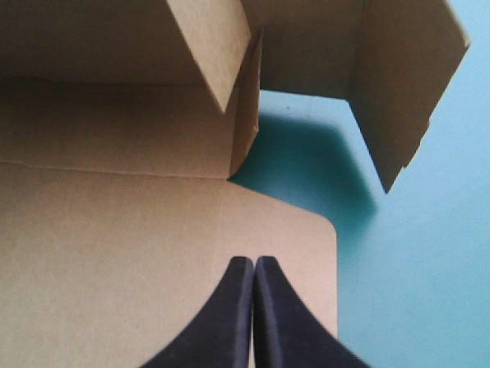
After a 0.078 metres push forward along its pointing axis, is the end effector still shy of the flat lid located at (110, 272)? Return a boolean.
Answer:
true
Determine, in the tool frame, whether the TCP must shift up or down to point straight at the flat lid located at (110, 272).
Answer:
down
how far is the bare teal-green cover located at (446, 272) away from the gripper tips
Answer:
~0.244 metres
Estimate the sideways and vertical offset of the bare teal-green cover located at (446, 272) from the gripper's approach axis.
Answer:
0.149 metres right, then 0.104 metres down
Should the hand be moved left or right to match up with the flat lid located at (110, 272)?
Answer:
left
